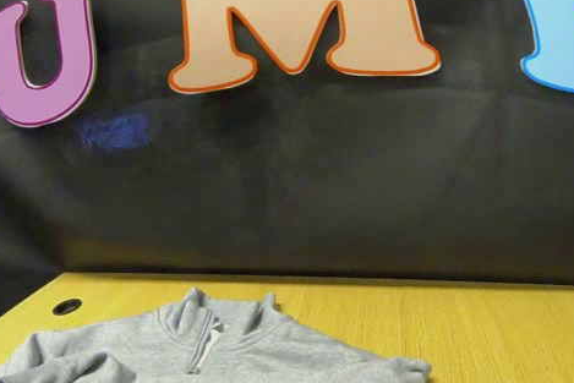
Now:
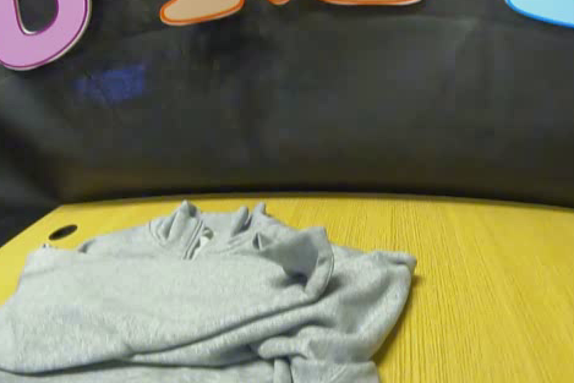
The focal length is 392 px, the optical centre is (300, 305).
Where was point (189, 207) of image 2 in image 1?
[197, 294]
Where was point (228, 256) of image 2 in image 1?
[240, 355]
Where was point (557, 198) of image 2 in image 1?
[562, 276]
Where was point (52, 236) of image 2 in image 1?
[55, 310]
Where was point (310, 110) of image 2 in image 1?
[321, 192]
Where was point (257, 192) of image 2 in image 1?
[265, 276]
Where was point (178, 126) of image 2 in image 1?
[186, 202]
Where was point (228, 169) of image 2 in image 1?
[237, 251]
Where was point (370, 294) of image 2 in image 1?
out of view
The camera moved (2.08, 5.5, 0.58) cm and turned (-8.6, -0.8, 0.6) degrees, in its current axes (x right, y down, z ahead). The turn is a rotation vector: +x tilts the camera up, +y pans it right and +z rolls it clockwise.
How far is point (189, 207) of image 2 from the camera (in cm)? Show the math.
In image 1: (197, 294)
Lens distortion: too large to triangulate
Estimated depth ≈ 53.7 cm
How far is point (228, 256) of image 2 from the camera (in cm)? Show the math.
In image 1: (240, 355)
Lens distortion: too large to triangulate
Estimated depth ≈ 41.9 cm
